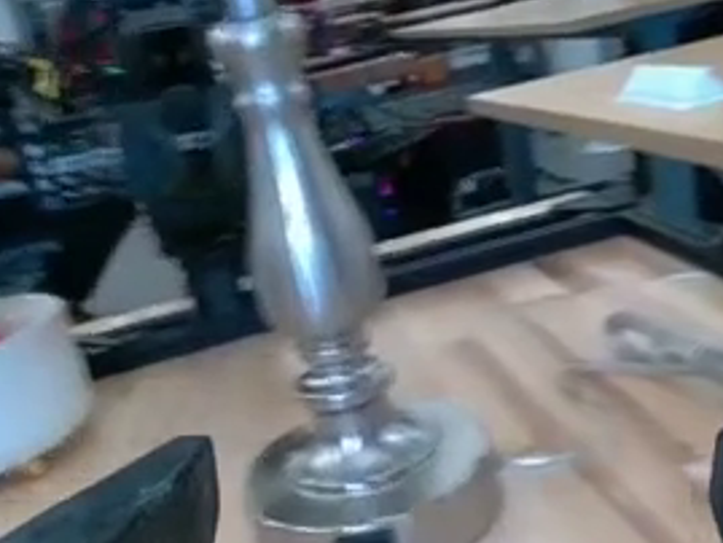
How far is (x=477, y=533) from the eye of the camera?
39.9 centimetres

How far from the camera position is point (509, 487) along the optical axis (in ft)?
1.433

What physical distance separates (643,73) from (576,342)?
55.6cm

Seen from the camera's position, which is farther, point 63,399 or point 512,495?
point 63,399

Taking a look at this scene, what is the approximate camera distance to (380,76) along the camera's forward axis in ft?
7.083

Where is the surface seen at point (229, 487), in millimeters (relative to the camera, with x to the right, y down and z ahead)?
(-78, 129, 508)

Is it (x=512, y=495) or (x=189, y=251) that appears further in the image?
(x=189, y=251)

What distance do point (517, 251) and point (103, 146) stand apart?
36.3 cm

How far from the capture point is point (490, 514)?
0.408 meters

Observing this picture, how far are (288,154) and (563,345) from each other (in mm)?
285

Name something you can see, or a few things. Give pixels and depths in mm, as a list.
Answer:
- stand (313,315): 381 mm

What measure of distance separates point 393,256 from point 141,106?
29.7cm

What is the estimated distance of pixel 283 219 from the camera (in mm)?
376

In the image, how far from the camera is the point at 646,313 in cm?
60.3

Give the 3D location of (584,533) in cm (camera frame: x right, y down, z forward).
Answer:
(10.3, 12.1, 38.9)

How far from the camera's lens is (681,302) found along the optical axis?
0.604m

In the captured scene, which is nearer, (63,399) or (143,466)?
(143,466)

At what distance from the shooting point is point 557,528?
398mm
